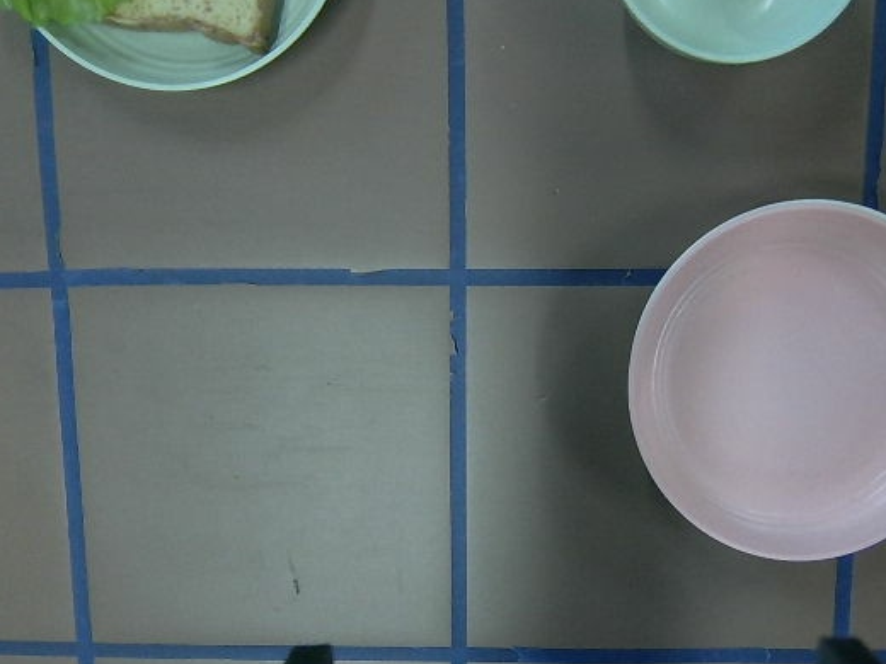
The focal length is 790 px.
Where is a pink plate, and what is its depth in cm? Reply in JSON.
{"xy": [805, 363], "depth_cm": 47.2}
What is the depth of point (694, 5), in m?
0.44
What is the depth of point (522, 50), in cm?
45.5
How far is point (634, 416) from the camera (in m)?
0.45
